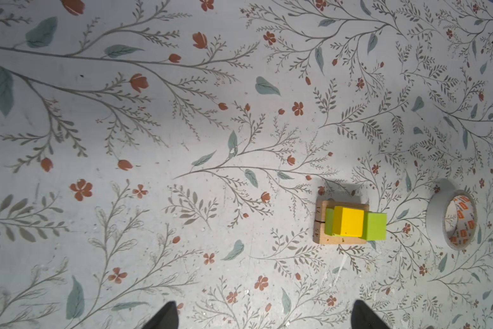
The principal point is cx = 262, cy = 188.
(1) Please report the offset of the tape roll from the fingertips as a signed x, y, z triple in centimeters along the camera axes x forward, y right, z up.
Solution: [28.0, 34.2, -0.2]
